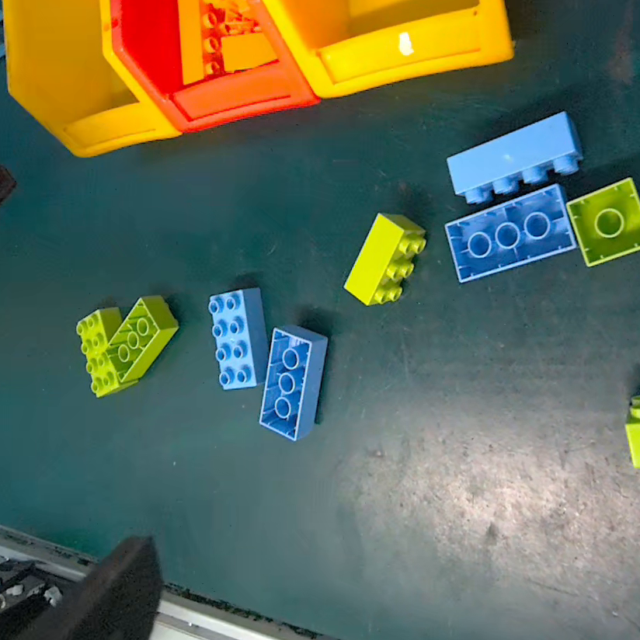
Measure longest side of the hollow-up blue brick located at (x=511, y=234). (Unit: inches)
2.5 inches
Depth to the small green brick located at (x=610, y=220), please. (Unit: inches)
10.2 inches
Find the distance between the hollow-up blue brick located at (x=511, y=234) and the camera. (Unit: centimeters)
28.4 centimeters
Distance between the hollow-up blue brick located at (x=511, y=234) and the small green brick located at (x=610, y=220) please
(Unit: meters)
0.050 meters
